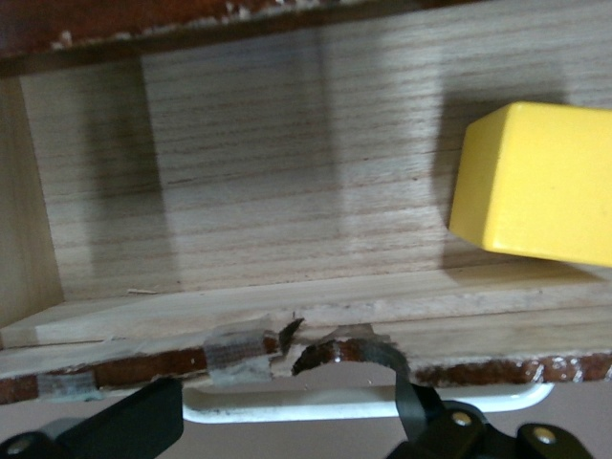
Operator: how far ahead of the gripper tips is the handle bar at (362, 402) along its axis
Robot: Looks like 3.7 cm.
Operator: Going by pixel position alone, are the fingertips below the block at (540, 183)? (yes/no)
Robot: Yes.
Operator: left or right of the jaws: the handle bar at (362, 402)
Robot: The handle bar at (362, 402)? right.
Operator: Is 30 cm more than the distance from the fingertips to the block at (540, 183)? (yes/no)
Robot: yes
